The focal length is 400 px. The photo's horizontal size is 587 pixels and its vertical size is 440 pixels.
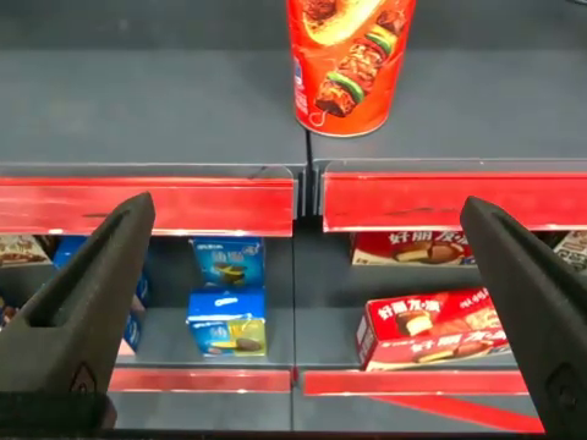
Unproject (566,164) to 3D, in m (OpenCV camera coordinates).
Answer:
(0.184, -0.038, 0.273)

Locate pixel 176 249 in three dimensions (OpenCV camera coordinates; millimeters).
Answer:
(-206, 53, 695)

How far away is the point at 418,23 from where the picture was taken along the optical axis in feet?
1.263

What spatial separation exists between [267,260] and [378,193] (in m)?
0.451

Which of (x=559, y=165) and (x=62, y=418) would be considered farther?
(x=559, y=165)

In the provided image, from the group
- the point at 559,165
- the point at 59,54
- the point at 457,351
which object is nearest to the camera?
the point at 559,165

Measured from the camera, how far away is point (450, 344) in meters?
0.541

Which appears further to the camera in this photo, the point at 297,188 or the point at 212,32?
the point at 212,32

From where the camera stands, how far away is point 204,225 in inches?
11.06

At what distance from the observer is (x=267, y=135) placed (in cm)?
28.9

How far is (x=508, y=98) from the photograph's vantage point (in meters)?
0.315

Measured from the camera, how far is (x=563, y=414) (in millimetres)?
81

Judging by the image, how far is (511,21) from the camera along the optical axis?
38.7 centimetres

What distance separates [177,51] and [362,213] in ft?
0.713

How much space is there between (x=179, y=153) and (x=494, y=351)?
54.6cm

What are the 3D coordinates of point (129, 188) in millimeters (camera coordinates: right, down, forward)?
(-110, -21, 262)

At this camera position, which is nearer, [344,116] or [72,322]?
[72,322]

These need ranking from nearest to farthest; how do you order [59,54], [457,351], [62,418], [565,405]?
1. [62,418]
2. [565,405]
3. [59,54]
4. [457,351]

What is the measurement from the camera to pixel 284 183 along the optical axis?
0.898ft

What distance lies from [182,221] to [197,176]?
0.035 metres

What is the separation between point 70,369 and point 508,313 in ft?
0.327

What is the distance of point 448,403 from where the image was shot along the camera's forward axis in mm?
891

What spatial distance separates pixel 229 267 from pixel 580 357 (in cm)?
56.2
